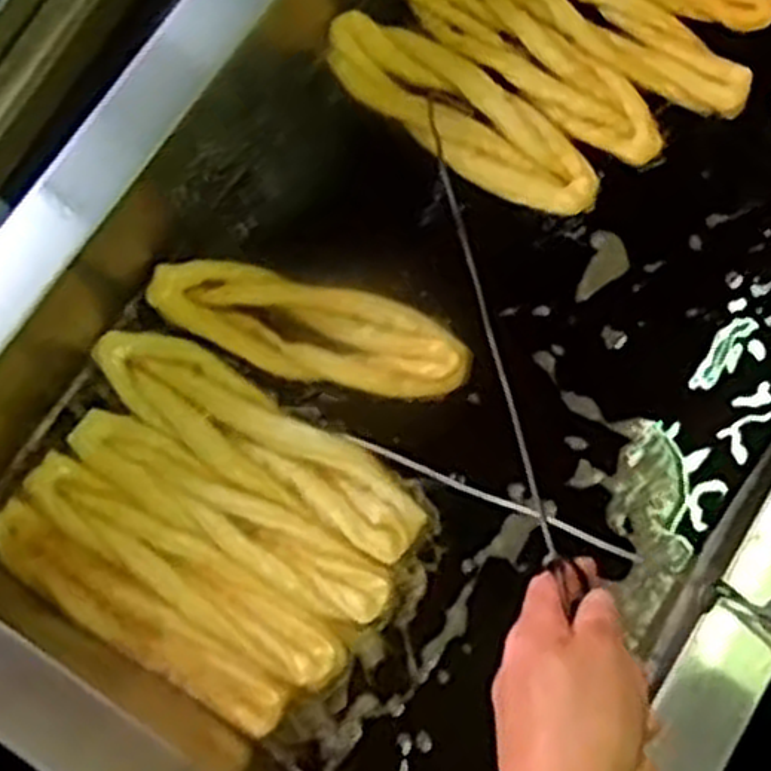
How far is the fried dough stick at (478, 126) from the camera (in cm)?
87.1
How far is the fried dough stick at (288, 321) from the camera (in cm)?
83.0
